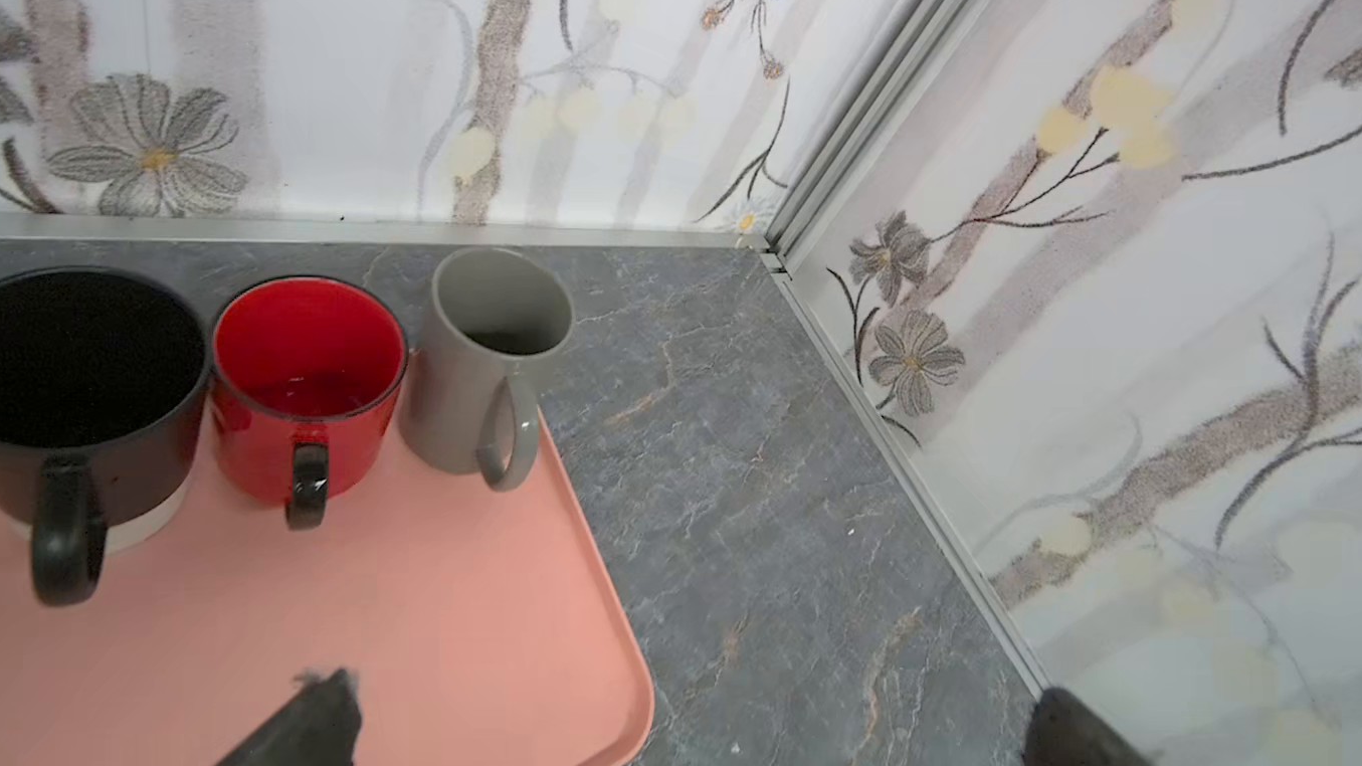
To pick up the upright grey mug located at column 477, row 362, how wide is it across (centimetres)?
About 7.1 cm, judging by the image.

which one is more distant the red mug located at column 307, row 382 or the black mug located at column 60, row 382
The red mug is further.

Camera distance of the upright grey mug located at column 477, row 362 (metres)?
Looks like 0.351 m.

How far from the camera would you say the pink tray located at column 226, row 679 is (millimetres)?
About 309 mm.

